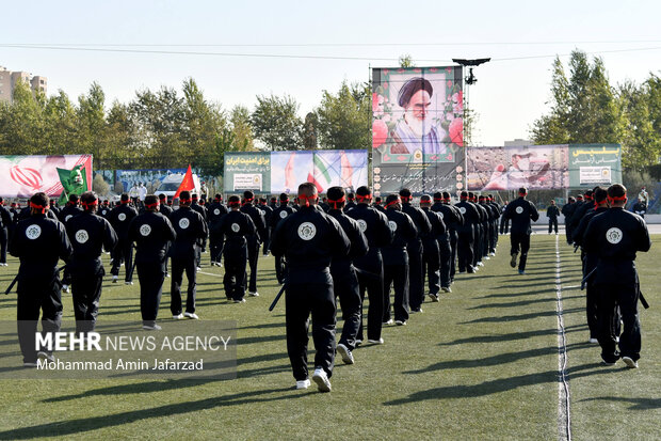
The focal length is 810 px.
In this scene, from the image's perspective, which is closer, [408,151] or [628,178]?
[408,151]

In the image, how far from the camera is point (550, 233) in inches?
1788

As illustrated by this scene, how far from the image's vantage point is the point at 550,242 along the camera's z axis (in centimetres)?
3638

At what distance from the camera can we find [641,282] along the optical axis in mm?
18141

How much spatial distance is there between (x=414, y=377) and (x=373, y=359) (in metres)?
1.13

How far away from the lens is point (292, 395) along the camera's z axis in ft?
25.8

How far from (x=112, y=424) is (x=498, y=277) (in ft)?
48.6

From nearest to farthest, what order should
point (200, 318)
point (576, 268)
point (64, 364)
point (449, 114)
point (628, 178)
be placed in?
point (64, 364)
point (200, 318)
point (576, 268)
point (449, 114)
point (628, 178)

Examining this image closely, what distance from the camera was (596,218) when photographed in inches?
359

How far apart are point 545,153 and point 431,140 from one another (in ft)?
42.2

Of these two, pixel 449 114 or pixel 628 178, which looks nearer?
pixel 449 114

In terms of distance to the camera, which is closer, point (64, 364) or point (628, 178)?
point (64, 364)

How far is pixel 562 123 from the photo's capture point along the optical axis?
78125 millimetres

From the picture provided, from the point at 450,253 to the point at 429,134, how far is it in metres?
26.4

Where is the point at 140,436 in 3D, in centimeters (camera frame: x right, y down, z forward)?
(-153, 173, 650)

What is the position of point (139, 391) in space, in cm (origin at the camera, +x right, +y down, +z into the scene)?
(-193, 172, 815)

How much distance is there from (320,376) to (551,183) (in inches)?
1865

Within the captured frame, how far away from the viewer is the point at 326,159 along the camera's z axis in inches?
2077

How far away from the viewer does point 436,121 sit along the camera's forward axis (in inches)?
1695

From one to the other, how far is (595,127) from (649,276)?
200 ft

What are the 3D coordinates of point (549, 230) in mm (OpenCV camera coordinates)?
(12049, 528, 44406)

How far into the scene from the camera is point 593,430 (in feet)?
21.2

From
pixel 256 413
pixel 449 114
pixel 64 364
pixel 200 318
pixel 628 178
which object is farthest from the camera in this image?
pixel 628 178
